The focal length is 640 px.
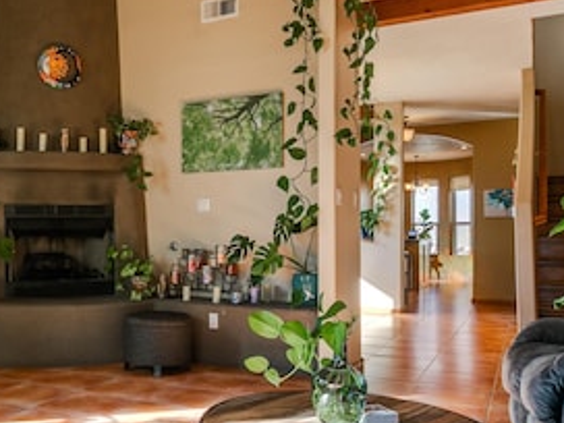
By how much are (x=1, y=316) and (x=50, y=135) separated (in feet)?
5.26

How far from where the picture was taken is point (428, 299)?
1027 centimetres

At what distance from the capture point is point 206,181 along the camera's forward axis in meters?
5.28

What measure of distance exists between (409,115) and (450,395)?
6.25 m

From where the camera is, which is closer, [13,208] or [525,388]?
[525,388]

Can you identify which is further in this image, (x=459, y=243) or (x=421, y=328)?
(x=459, y=243)

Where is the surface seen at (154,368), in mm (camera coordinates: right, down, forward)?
(-918, 1124, 4507)

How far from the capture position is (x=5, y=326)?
177 inches

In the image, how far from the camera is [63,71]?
5252mm

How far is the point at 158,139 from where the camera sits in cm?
544

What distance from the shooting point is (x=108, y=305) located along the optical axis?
15.8 feet

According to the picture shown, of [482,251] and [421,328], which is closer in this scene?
[421,328]

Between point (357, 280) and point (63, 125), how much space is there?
2.70 m

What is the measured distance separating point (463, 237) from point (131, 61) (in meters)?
10.5

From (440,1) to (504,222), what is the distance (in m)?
5.41

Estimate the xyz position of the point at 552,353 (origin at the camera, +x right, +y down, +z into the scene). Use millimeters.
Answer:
(1158, 638, 3193)

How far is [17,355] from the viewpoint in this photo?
4505mm

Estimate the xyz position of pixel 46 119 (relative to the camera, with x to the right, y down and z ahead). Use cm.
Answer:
(-199, -79, 521)

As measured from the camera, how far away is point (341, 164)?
458 cm

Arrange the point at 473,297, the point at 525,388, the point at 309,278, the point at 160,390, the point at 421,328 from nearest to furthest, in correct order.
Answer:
1. the point at 525,388
2. the point at 160,390
3. the point at 309,278
4. the point at 421,328
5. the point at 473,297

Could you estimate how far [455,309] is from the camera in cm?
902

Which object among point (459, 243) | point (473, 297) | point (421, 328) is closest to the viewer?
point (421, 328)

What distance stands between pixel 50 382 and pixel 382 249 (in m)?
5.64
